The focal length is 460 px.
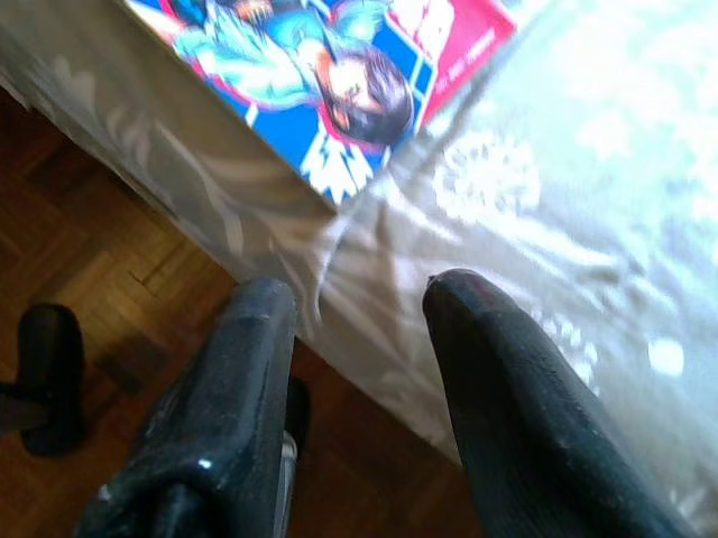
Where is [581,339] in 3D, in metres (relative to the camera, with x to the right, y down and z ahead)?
(0.133, 0.044, 0.262)

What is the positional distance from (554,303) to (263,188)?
18.3 cm

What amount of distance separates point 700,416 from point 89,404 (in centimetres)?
77.0

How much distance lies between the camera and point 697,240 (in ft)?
0.87

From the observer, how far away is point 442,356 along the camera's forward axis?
9.6cm

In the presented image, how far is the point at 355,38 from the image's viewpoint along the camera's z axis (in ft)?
0.76

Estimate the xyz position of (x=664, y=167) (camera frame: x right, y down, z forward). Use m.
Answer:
(0.184, -0.058, 0.263)

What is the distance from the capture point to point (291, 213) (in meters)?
0.27

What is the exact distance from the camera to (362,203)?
0.832ft

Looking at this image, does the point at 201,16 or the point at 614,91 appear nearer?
the point at 201,16

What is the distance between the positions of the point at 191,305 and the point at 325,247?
52.7 cm

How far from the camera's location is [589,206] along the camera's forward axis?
258 millimetres

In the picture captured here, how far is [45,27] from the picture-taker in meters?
0.27

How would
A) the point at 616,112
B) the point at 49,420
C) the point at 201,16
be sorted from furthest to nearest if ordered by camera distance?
the point at 49,420
the point at 616,112
the point at 201,16

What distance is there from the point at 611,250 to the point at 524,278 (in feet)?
0.18

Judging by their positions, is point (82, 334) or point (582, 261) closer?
point (582, 261)

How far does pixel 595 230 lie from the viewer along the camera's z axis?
0.26 metres

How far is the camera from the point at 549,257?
0.840 ft

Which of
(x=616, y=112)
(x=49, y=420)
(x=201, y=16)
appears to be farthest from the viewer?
(x=49, y=420)

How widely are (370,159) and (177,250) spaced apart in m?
0.58

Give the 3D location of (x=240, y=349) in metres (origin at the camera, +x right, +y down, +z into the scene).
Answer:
(-0.017, 0.012, 0.066)

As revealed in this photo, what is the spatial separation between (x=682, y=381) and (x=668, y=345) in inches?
0.92

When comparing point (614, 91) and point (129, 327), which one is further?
point (129, 327)
